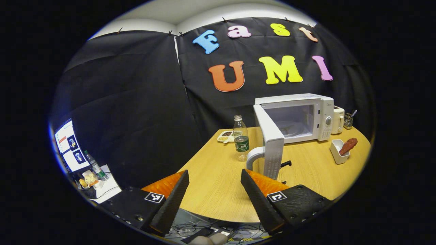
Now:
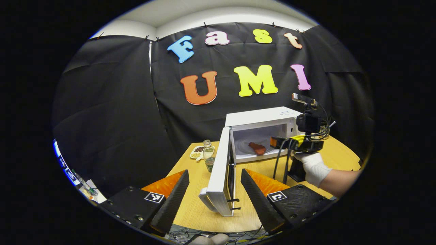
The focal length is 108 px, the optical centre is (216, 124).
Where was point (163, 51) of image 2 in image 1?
[189, 44]
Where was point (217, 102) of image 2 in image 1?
[244, 89]
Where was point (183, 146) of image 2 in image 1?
[210, 132]
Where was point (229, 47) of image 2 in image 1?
[251, 39]
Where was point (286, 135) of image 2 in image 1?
[314, 118]
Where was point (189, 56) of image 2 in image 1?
[215, 48]
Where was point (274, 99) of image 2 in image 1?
[299, 88]
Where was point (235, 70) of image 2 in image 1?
[260, 60]
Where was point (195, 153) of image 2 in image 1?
[223, 137]
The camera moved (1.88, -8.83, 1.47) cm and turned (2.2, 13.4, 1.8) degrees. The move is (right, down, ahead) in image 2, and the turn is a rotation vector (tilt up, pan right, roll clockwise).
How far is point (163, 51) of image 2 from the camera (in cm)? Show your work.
In image 1: (189, 44)
Lens distortion: too large to triangulate
Depth ≈ 69.4 cm
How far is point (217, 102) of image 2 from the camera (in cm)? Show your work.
In image 1: (244, 89)
Lens distortion: too large to triangulate
Depth ≈ 82.4 cm
